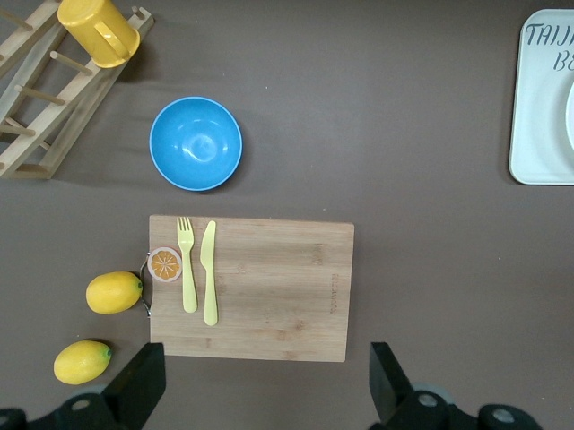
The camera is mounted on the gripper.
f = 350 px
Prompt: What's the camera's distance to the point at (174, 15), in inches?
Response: around 20.9 inches

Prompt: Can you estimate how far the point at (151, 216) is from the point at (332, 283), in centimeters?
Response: around 31.3 centimeters

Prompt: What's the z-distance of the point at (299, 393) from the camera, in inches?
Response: around 23.7 inches

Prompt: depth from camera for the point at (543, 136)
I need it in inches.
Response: around 21.7 inches

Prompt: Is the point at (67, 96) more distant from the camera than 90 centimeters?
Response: no

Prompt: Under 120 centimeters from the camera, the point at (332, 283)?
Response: yes

